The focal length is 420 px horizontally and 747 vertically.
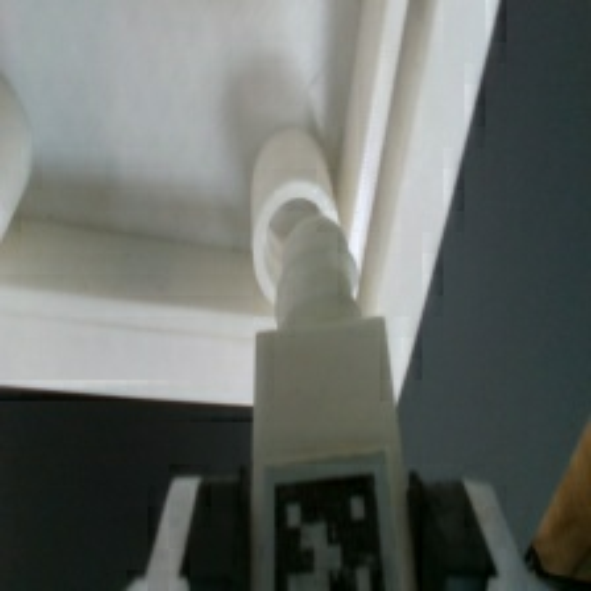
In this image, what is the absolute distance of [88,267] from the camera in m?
0.16

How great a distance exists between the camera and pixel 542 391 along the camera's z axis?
0.24 metres

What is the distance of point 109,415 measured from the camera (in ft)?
0.68

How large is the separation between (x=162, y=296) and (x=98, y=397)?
0.07 metres

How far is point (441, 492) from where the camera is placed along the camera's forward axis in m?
0.07

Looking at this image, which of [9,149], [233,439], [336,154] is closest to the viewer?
[9,149]

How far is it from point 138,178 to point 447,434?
0.599ft

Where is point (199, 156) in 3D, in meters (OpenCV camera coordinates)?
(-0.039, -0.030, 0.163)

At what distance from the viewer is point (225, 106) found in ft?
0.52

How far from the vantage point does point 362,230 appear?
0.525ft

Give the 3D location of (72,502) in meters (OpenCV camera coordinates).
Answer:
(-0.122, 0.064, 0.225)

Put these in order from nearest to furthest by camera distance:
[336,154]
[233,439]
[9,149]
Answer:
[9,149] → [336,154] → [233,439]

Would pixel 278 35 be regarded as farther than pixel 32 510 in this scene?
No

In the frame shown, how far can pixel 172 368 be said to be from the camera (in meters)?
0.17

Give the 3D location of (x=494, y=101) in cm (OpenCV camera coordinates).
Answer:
(8.1, -4.4, 17.4)

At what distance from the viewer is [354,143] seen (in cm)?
15.7

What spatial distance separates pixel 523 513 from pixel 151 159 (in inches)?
10.41

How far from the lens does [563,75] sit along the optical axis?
174 millimetres

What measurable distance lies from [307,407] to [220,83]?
0.323ft

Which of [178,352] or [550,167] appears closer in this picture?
[178,352]

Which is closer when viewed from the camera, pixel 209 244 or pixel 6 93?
pixel 6 93

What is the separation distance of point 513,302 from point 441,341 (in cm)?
3.7

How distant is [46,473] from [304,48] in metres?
0.18
